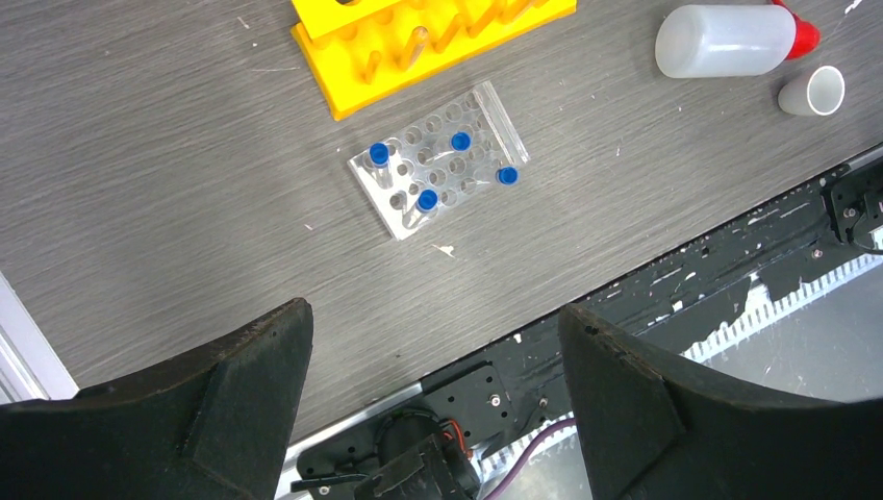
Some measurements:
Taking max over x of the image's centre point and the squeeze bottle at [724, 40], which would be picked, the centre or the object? the object
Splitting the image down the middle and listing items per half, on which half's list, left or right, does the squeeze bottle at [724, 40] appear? right
